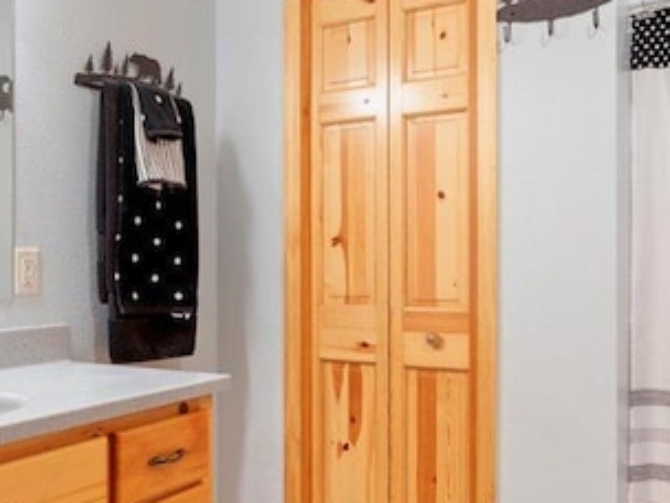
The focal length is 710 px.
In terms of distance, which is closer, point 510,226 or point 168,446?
point 168,446

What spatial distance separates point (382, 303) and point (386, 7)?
3.06 feet

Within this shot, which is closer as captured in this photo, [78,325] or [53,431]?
[53,431]

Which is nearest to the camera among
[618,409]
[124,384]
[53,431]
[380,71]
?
[53,431]

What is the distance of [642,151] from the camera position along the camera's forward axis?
2.03m

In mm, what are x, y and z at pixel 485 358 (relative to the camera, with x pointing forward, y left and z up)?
(2033, -431, -306)

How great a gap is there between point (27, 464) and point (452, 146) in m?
1.44

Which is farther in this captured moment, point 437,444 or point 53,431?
point 437,444

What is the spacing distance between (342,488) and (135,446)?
1066mm

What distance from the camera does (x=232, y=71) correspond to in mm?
2480

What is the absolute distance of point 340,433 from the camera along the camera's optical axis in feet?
7.68

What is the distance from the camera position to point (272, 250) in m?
2.42

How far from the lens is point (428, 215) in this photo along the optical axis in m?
2.18

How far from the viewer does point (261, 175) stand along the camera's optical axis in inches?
95.9

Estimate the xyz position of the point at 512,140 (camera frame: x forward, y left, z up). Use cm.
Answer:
(201, -50, 31)

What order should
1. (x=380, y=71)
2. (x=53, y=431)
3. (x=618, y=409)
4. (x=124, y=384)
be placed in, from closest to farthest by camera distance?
1. (x=53, y=431)
2. (x=124, y=384)
3. (x=618, y=409)
4. (x=380, y=71)

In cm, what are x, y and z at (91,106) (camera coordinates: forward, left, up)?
(202, 69, 41)

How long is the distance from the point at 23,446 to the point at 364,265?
4.17ft

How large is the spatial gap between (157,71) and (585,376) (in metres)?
1.56

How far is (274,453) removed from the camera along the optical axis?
2.42m

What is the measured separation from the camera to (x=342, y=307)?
233 cm

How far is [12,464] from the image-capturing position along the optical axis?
3.95 ft

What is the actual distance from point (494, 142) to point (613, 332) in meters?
0.61
